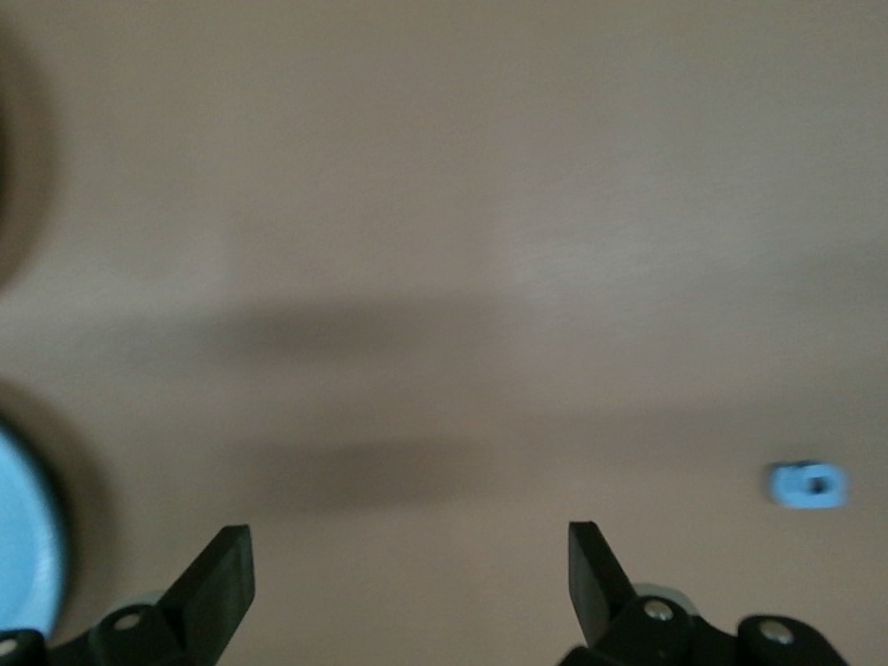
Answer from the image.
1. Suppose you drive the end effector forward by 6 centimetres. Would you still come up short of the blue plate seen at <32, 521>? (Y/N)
Y
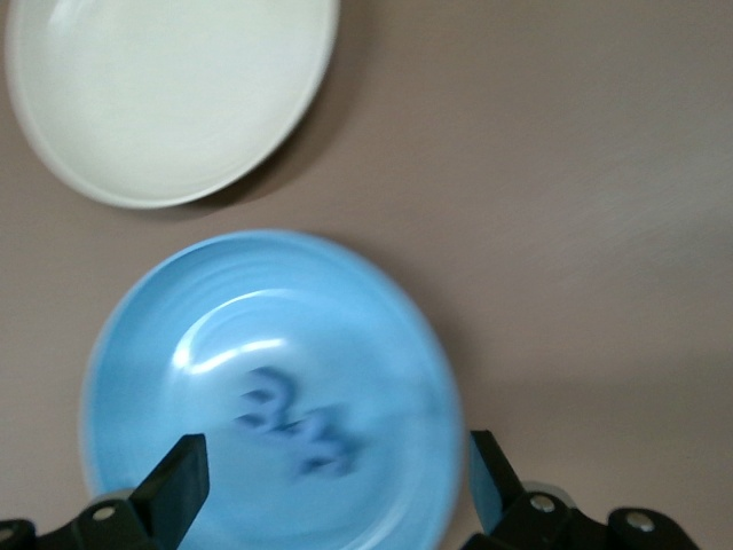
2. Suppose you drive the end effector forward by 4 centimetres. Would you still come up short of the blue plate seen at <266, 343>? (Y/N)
Y
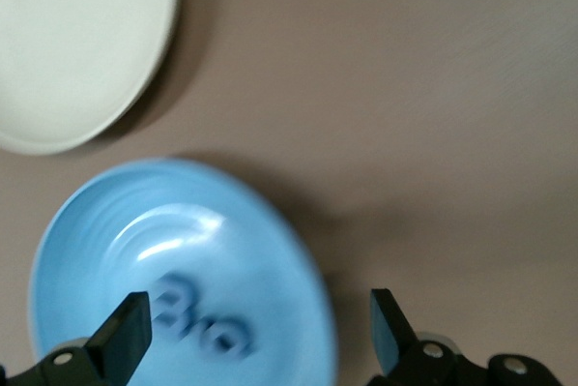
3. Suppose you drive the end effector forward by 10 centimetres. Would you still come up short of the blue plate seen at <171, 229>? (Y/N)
N
